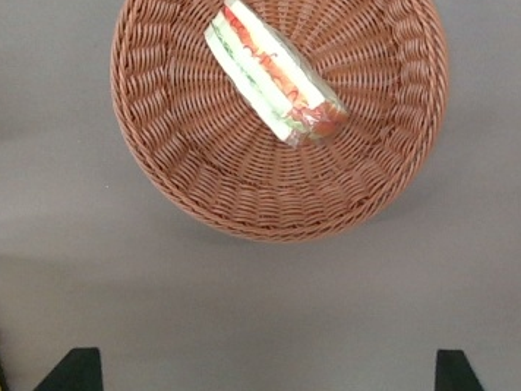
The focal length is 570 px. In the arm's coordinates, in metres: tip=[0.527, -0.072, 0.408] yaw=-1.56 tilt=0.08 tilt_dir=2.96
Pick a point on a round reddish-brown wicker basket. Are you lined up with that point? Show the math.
Round reddish-brown wicker basket: at (173, 132)
Going straight down, the gripper lands at: (306, 128)
Gap right in the image ≈ -0.127 m
Gap up in the image ≈ 0.000 m
Image right, in the arm's axes = (cos(yaw), sin(yaw)) = (cos(-1.56), sin(-1.56)) = (0.011, -1.000)
Image up, in the arm's axes = (-sin(yaw), cos(yaw)) = (1.000, 0.011)
Move = gap right * image right + gap up * image up = -0.127 * (0.011, -1.000) + 0.000 * (1.000, 0.011) = (-0.001, 0.127) m
Target = tip + move = (0.527, -0.072) + (-0.001, 0.127) = (0.526, 0.055) m
Distance to move = sqrt((-0.001)^2 + 0.127^2) = 0.127 m
Lined up (within 0.02 m)? 0.127 >= 0.02, so no
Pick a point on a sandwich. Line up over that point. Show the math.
Sandwich: at (274, 72)
Going straight down, the gripper lands at: (306, 128)
Gap right in the image ≈ -0.022 m
Gap up in the image ≈ 0.061 m
Image right, in the arm's axes = (cos(yaw), sin(yaw)) = (cos(-1.56), sin(-1.56)) = (0.011, -1.000)
Image up, in the arm's axes = (-sin(yaw), cos(yaw)) = (1.000, 0.011)
Move = gap right * image right + gap up * image up = -0.022 * (0.011, -1.000) + 0.061 * (1.000, 0.011) = (0.061, 0.023) m
Target = tip + move = (0.527, -0.072) + (0.061, 0.023) = (0.588, -0.049) m
Distance to move = sqrt(0.061^2 + 0.023^2) = 0.065 m
Already lined up (within 0.02 m)? 0.065 >= 0.02, so no
